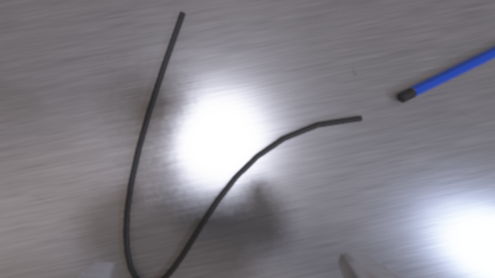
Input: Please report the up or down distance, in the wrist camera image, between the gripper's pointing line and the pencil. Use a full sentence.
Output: In the wrist camera image, the vertical offset of the pencil from the gripper's pointing line is 1.9 centimeters up.
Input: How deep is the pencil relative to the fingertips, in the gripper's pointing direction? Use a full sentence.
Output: Measured along the approach axis, the fingertips are short of the pencil by 12.6 centimeters.
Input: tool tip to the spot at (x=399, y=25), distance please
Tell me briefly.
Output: Distance from the fingertips to the spot at (x=399, y=25): 20.0 centimeters.
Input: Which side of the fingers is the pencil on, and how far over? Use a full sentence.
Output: To be in line with the pencil, the fingertips should slide 16.2 centimeters to the right.
